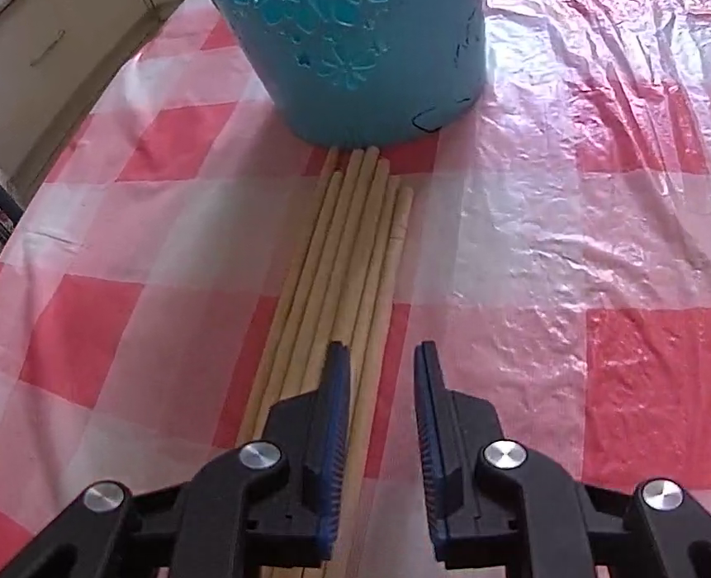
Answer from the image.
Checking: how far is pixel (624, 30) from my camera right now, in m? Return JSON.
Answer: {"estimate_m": 0.206}
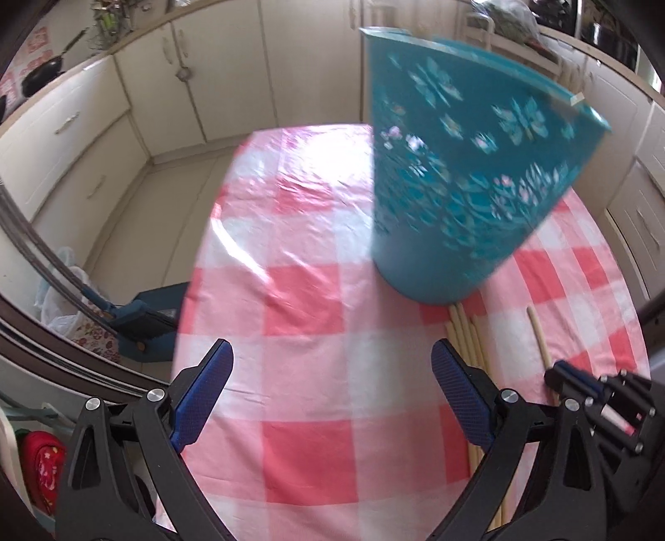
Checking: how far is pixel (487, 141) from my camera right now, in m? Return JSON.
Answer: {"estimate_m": 0.064}
